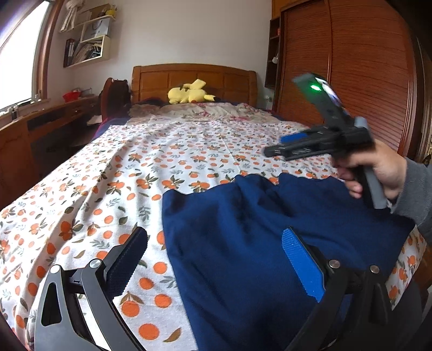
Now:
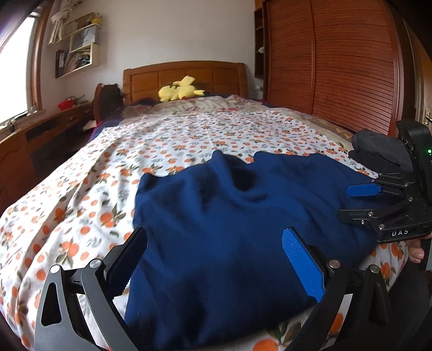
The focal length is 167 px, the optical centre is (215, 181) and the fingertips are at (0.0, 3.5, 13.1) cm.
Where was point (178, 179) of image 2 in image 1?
[210, 201]
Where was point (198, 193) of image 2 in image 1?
[236, 220]
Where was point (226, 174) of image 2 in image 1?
[258, 198]
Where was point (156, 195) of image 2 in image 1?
[192, 221]
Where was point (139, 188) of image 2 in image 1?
[166, 207]
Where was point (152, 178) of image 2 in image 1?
[178, 195]
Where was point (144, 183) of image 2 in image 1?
[171, 202]
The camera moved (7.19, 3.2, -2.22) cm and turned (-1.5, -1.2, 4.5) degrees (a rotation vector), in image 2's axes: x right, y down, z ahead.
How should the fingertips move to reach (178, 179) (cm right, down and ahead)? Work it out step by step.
Same point in image 1: (210, 201)
Lens distortion: small
Without the rotation = (210, 201) rotated by (1.5, 1.2, -4.5) degrees = (215, 197)
Disparity in x = 215 - 178 = 37 px
Pixels from centre = 215 - 215 = 0 px
Depth = (focal length * move right - pixels from centre * move ahead) / disparity = (167 * 7.19 - 0 * (-2.22)) / 37 = (1200.73 - 0) / 37 = 1200.73 / 37 = 32.5 cm
Right of the camera = (x - centre x) * depth / focal length = (178 - 215) * 32.5 / 167 = -7.2 cm
Down from the camera = (y - centre y) * depth / focal length = (179 - 181) * 32.5 / 167 = -0.4 cm
Offset = (right, down, depth) - fingertips = (-7.2, -0.4, 32.5) - (0.0, 3.5, 13.1) = (-7.2, -3.9, 19.4) cm
Would closing now pinch that exact spot? no
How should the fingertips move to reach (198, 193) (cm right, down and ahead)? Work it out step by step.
Same point in image 1: (236, 220)
Lens distortion: small
Without the rotation = (236, 220) rotated by (1.5, 1.2, -4.5) degrees = (242, 214)
Disparity in x = 242 - 198 = 44 px
Pixels from centre = 242 - 215 = 27 px
Depth = (focal length * move right - pixels from centre * move ahead) / disparity = (167 * 7.19 - 27 * (-2.22)) / 44 = (1200.73 - (-59.94)) / 44 = 1260.67 / 44 = 28.7 cm
Right of the camera = (x - centre x) * depth / focal length = (198 - 215) * 28.7 / 167 = -2.9 cm
Down from the camera = (y - centre y) * depth / focal length = (193 - 181) * 28.7 / 167 = 2.1 cm
Offset = (right, down, depth) - fingertips = (-2.9, 2.1, 28.7) - (0.0, 3.5, 13.1) = (-2.9, -1.4, 15.6) cm
Would closing now pinch that exact spot? no
